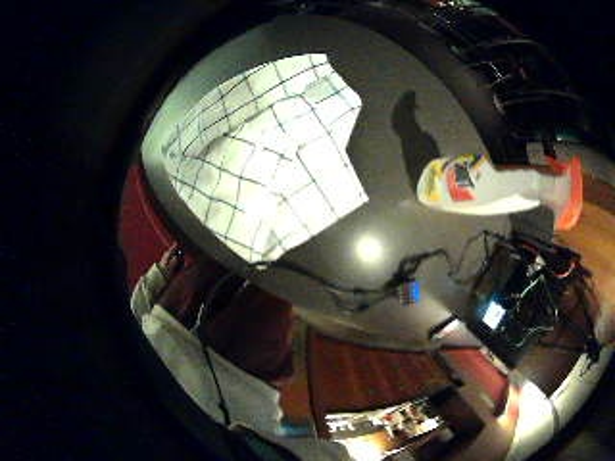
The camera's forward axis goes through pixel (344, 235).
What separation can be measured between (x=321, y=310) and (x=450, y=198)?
368 millimetres

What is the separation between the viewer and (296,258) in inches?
11.43

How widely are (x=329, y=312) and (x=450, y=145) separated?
0.515m

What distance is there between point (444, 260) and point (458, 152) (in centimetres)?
28.8

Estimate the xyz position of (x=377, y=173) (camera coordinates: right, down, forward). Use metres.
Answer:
(0.063, -0.116, 0.257)

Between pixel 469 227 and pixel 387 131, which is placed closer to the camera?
pixel 387 131

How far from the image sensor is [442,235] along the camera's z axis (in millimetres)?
324

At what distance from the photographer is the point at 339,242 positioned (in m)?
0.291

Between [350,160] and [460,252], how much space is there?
391 mm

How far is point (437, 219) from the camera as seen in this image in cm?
30.9

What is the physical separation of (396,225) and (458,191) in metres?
0.141

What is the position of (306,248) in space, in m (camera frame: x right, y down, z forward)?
(-0.075, 0.026, 0.288)

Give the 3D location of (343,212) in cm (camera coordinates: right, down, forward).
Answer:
(-0.2, -4.3, 26.4)

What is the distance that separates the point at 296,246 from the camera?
0.930 feet

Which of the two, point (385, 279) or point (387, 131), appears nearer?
point (387, 131)

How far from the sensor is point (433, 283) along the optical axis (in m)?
0.369

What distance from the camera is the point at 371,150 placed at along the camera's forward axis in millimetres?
241

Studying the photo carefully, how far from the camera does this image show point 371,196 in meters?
0.270

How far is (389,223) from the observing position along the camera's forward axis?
29.4 cm

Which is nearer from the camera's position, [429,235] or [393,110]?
[393,110]

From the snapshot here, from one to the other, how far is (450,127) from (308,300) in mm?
553
